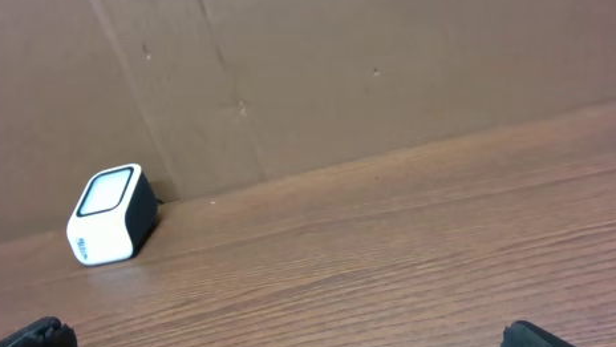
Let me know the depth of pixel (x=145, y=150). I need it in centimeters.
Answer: 66.0 cm
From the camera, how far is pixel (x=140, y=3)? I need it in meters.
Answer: 0.564 m
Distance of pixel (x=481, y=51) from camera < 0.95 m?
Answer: Yes
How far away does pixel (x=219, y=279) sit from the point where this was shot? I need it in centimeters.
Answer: 45.4 cm
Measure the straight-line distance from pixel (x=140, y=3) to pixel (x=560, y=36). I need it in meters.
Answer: 0.536 m
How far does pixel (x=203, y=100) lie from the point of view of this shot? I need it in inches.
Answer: 24.2 in
